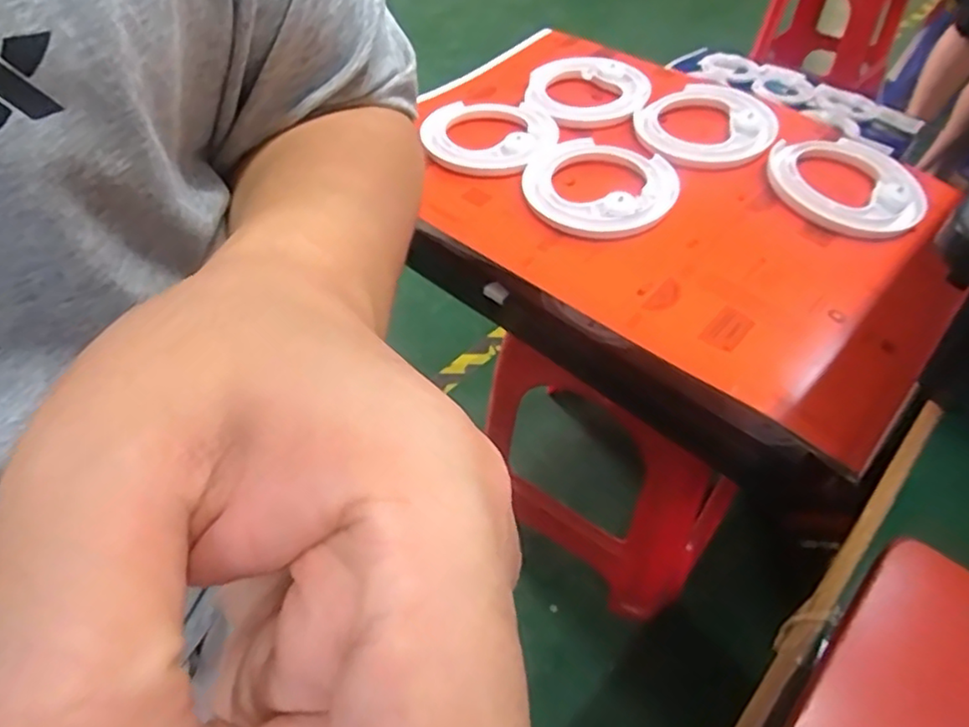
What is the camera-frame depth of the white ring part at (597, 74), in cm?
69.5
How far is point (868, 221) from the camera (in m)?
0.548
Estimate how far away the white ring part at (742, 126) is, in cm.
62.8
